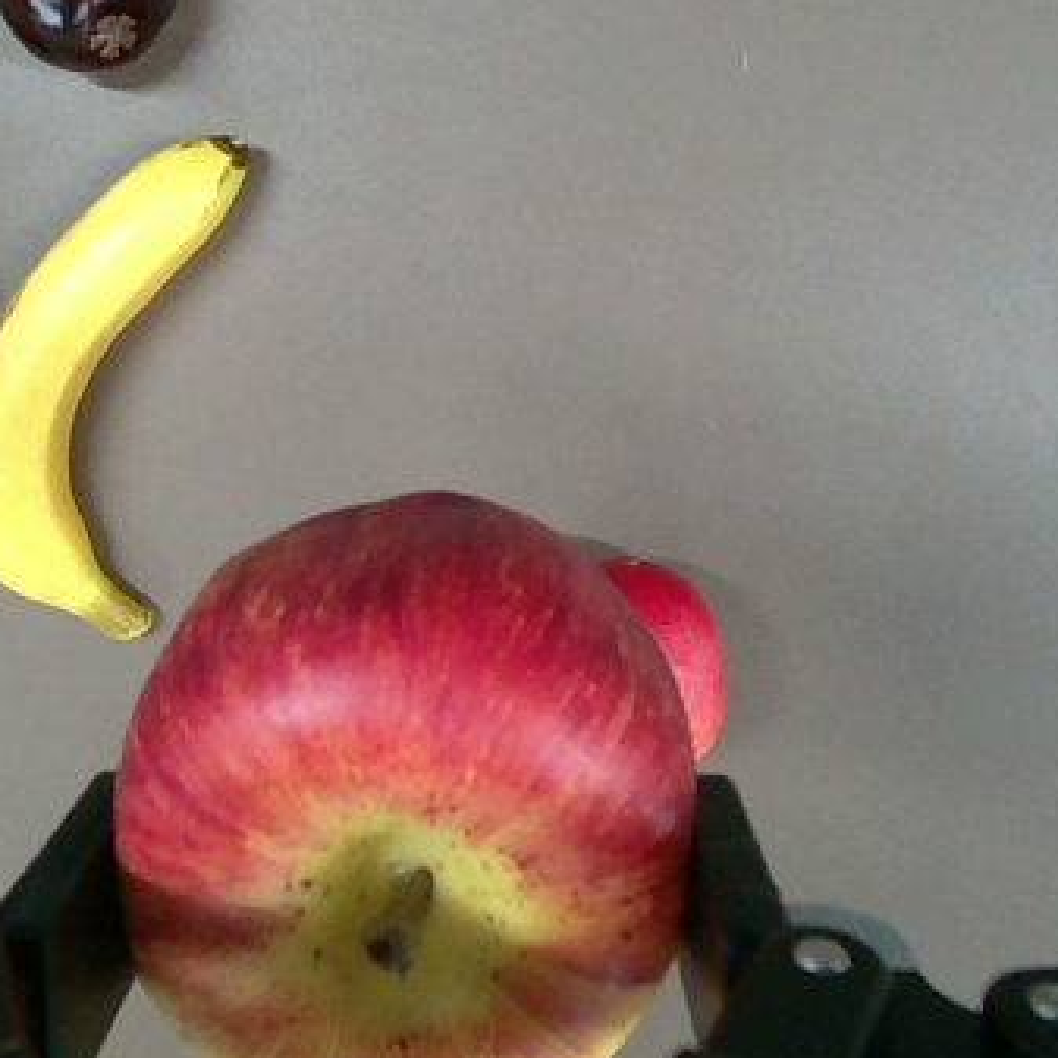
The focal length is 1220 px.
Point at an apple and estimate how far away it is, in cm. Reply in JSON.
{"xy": [403, 783], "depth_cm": 12.9}
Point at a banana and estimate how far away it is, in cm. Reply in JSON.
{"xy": [145, 227], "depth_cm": 42.2}
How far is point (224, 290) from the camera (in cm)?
46.1
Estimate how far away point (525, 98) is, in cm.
45.0
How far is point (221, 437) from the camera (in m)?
0.468
